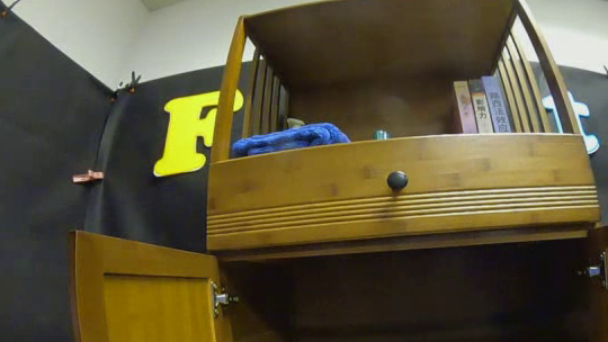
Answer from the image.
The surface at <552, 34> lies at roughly 1.170 m from the camera.
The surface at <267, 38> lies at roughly 0.831 m from the camera.
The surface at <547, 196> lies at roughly 0.394 m from the camera.
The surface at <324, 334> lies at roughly 0.770 m from the camera.
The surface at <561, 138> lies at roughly 0.419 m from the camera.
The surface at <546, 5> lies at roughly 1.258 m from the camera.
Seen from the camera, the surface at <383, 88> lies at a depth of 0.996 m.
